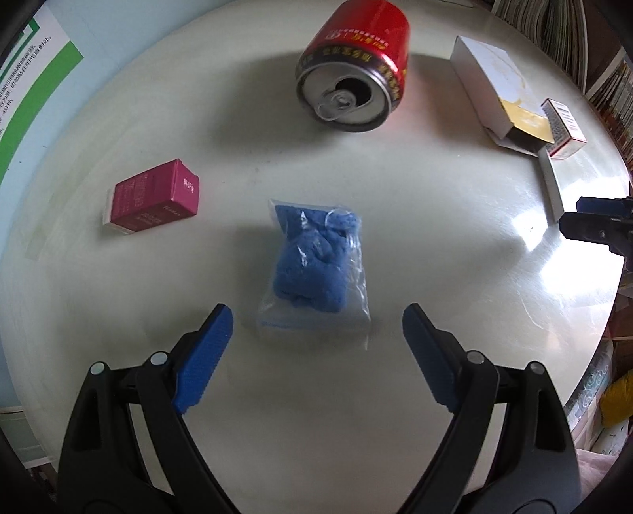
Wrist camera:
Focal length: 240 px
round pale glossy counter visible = Yes
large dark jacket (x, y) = Not in the image
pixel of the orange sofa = Not in the image
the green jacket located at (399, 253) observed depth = Not in view
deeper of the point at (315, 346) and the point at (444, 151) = The point at (444, 151)
